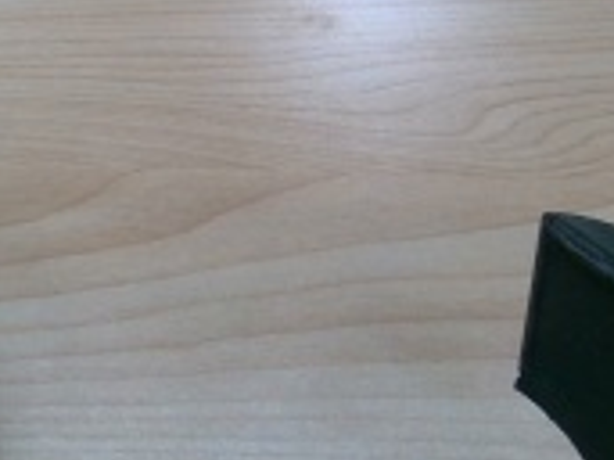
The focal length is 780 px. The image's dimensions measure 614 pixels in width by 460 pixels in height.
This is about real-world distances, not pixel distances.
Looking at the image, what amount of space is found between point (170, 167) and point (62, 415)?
0.244 feet

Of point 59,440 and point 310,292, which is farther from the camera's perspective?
point 310,292

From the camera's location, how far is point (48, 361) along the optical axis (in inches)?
6.95

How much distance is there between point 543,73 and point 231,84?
8.9 cm

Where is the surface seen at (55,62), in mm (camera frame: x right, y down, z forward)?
(-79, -52, 235)

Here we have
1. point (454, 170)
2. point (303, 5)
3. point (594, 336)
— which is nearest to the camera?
point (594, 336)

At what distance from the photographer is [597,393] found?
0.091 meters

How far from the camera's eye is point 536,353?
0.332 feet

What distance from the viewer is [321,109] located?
22.5 centimetres

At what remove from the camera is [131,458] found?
0.539 feet

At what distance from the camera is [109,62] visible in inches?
9.25

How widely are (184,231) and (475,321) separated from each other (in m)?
0.073

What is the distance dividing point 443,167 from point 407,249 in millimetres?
29

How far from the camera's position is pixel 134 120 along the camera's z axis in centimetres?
22.1

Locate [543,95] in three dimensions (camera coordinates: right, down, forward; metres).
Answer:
(0.064, -0.038, 0.228)

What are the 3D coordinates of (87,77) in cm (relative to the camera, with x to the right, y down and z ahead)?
(-6.7, -4.7, 23.1)

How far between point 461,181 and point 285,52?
0.068 m

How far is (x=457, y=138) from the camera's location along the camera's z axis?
219mm

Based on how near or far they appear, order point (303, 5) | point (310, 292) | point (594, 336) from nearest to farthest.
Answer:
point (594, 336) < point (310, 292) < point (303, 5)

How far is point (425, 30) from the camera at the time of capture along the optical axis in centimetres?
24.4

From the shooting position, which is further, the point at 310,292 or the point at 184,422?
the point at 310,292

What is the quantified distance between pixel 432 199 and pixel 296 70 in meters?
0.059
